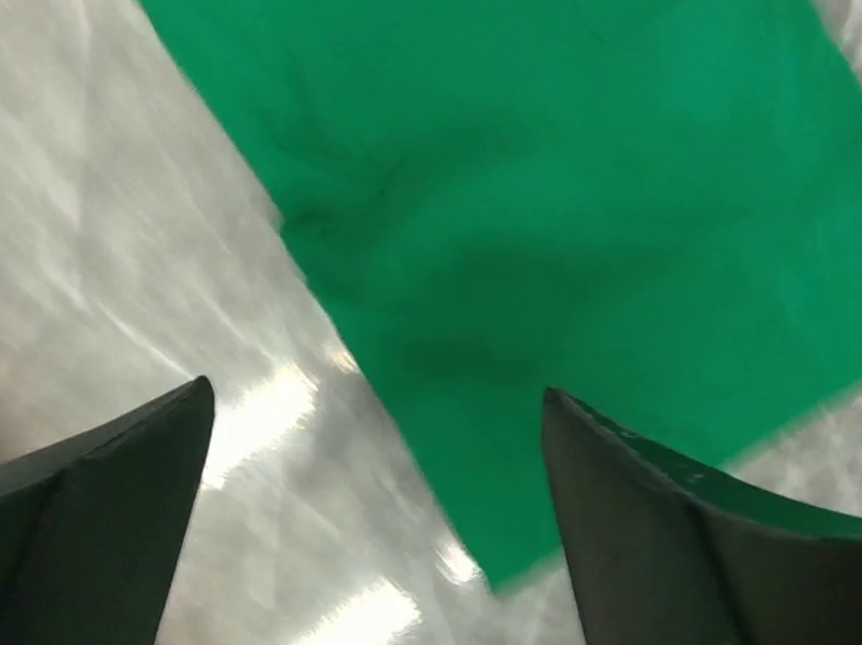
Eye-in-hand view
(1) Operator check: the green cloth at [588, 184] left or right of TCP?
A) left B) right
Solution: B)
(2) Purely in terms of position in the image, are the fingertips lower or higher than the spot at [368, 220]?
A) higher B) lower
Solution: B)
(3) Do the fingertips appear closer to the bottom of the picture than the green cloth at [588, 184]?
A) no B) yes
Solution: B)
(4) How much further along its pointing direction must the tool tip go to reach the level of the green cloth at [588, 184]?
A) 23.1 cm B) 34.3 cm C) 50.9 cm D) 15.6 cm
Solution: D)
